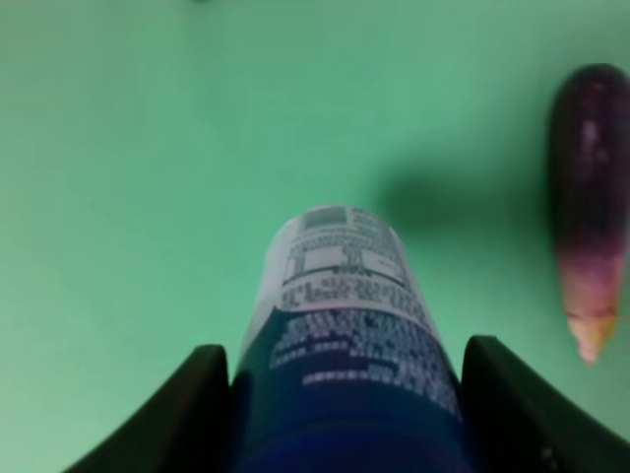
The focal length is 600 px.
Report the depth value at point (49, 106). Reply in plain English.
The depth at point (49, 106) is 12.5 inches.
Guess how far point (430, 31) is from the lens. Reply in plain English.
The distance between the camera and point (430, 31) comes out to 13.1 inches.
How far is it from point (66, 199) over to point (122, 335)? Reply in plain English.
The Euclidean distance from point (66, 199) to point (122, 335) measures 3.2 inches.
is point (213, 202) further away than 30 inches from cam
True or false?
false
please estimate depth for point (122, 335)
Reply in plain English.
The camera is separated from point (122, 335) by 13.3 inches.
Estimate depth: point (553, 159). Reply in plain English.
The camera sees point (553, 159) at a depth of 13.6 inches.
